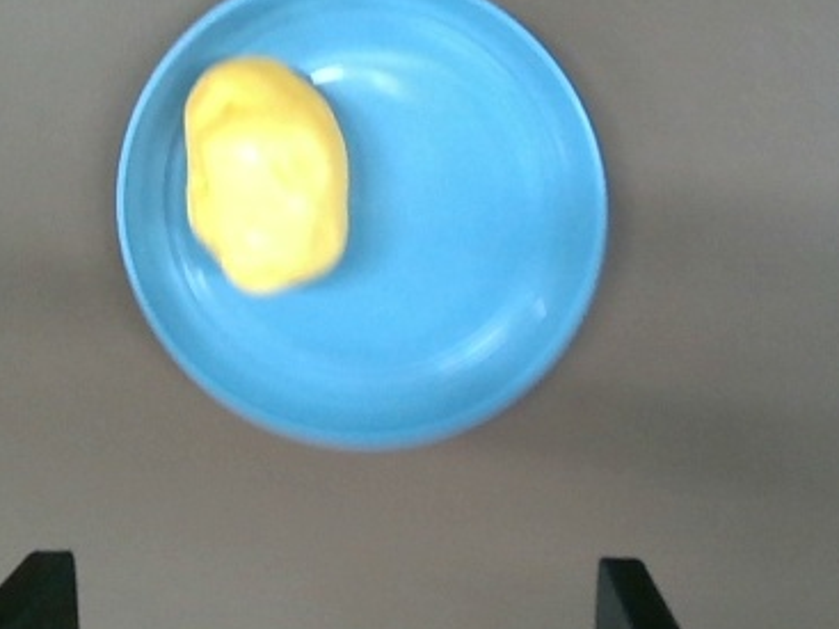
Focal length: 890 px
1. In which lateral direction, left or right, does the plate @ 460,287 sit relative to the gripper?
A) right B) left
A
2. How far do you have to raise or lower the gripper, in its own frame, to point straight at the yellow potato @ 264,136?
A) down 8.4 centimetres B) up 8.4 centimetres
B
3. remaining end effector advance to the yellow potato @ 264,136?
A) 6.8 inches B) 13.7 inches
A
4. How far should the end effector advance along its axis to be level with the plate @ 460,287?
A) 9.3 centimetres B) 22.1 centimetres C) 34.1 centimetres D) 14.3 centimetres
B
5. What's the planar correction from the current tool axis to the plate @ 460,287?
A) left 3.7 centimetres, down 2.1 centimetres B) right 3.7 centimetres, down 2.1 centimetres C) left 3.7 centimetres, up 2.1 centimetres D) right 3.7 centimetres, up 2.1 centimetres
D
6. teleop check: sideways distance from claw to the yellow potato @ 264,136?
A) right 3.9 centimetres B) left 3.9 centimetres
B
